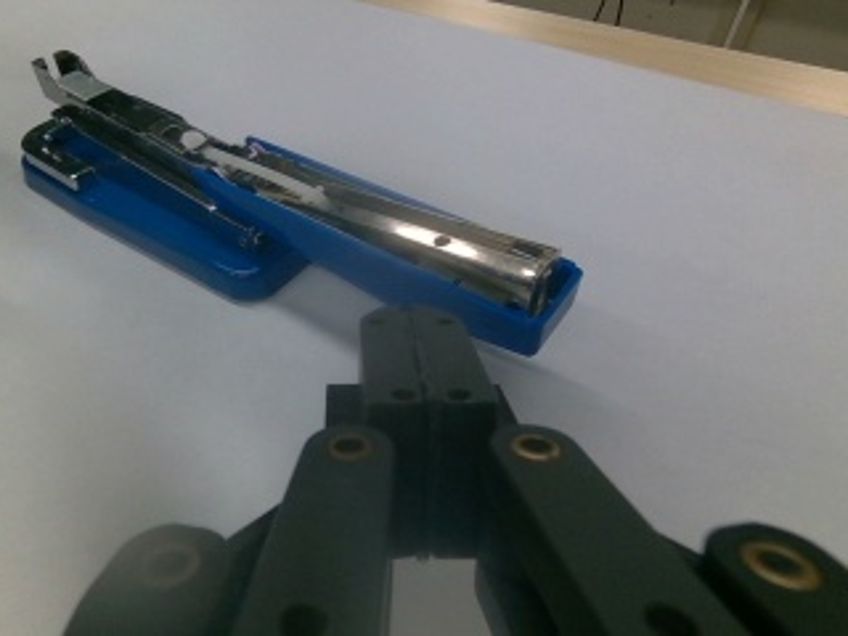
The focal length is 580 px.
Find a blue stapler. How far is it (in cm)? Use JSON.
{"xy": [239, 213], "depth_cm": 17.4}
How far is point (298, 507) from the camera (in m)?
0.060
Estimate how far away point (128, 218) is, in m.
0.197
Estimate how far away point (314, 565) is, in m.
0.053
